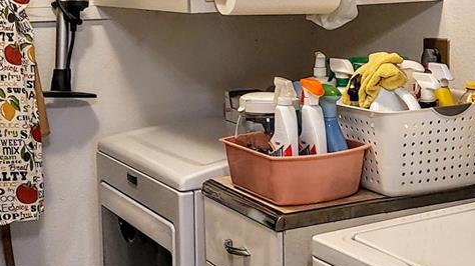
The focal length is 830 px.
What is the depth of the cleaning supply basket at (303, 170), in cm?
186.9
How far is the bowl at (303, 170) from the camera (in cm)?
186.9
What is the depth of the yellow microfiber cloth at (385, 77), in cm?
193.8
